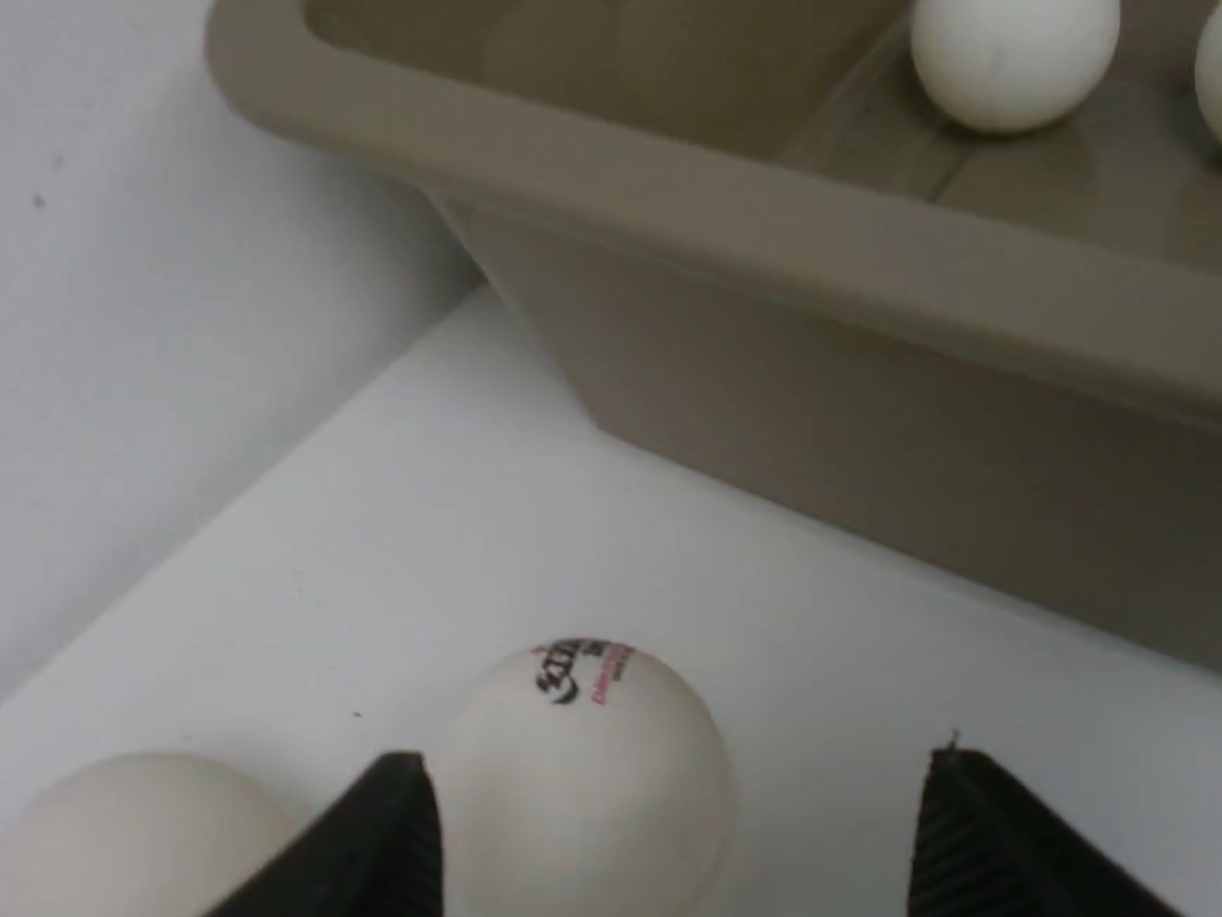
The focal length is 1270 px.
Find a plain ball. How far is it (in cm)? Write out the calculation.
Location: (1010, 54)
Opposite edges: (916, 67), (1106, 67)
Apparent size = 1106 − 916 = 190 px
Actual size ≈ 3.5 cm
Depth = focal length × actual size ÷ apparent size = 1270 × 3.5 ÷ 190 = 23.4 cm
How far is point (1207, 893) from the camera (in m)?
0.161
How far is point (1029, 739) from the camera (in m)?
0.178
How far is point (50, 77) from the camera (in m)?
0.182
